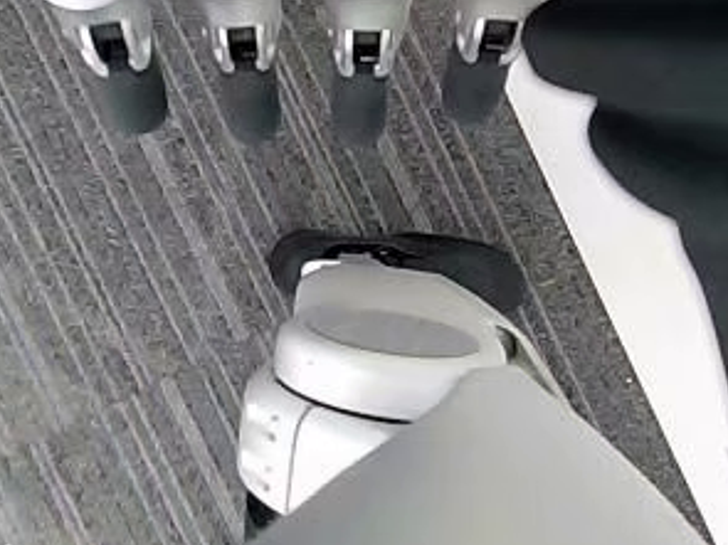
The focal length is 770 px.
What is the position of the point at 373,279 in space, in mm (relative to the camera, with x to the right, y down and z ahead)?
(4, 3, 340)

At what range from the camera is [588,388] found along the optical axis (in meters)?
0.624

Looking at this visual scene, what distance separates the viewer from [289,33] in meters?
0.577

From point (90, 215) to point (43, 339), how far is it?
10.5cm

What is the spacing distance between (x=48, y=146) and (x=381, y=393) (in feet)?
1.406

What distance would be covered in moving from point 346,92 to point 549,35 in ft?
0.417

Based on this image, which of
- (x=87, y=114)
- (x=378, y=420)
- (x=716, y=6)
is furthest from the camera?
(x=87, y=114)

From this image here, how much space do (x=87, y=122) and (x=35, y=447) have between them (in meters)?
0.261

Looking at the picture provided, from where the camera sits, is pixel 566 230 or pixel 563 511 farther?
pixel 566 230

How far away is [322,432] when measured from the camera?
26.7 cm

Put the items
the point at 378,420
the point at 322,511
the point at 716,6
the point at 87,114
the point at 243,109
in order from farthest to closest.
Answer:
the point at 87,114
the point at 378,420
the point at 243,109
the point at 322,511
the point at 716,6

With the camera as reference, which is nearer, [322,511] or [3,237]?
[322,511]

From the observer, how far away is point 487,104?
0.547ft

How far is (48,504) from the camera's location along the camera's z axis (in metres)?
0.621

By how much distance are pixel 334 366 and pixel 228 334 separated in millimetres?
351

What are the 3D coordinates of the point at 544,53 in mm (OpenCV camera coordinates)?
(18, -22, 76)

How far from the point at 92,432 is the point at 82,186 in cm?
19.6

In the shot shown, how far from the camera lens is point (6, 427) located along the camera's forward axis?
2.007ft

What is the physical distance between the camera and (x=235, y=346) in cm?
61.1

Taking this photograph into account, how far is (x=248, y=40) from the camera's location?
0.175m

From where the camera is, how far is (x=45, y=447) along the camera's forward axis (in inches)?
24.23

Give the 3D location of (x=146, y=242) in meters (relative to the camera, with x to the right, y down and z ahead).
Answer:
(-0.170, -0.024, 0.596)
